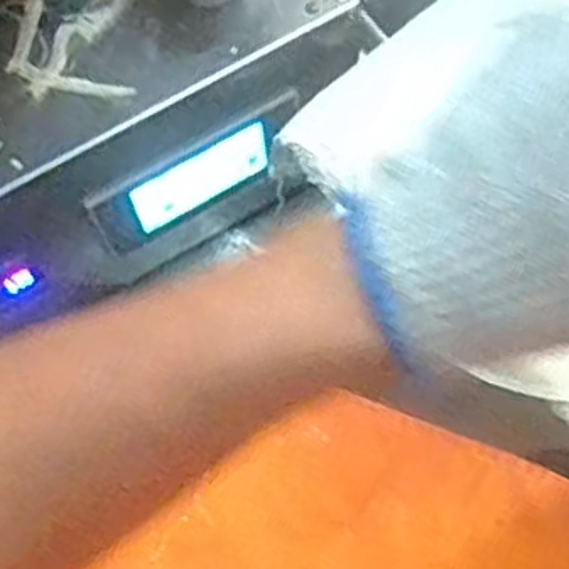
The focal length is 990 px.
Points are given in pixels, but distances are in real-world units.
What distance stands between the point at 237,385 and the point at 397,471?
32.0cm

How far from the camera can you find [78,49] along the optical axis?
683 millimetres

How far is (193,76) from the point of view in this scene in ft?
2.200

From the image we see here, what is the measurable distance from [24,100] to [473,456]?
371 millimetres

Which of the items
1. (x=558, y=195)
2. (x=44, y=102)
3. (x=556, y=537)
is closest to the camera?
(x=558, y=195)

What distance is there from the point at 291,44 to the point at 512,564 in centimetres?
37.1

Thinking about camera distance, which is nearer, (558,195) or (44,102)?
(558,195)

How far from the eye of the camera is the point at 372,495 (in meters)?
0.584

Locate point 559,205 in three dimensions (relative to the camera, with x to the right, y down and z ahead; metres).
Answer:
(0.066, -0.019, 0.236)

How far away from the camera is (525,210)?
9.47 inches

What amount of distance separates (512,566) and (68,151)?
0.379 metres

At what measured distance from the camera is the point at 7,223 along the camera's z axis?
658mm

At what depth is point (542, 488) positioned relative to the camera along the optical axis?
0.569 metres

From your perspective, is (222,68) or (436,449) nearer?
(436,449)

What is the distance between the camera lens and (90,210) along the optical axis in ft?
2.267

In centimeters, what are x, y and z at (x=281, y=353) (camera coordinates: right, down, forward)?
(-0.1, 2.0, 28.9)

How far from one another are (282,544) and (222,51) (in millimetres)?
328

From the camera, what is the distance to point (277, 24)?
68.1 cm

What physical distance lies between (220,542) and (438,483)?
0.436ft

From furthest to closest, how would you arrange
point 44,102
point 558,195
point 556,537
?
point 44,102, point 556,537, point 558,195

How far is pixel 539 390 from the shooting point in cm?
57.5

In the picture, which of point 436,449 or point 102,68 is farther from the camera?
point 102,68

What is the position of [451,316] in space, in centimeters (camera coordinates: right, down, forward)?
(4.2, 0.8, 25.1)
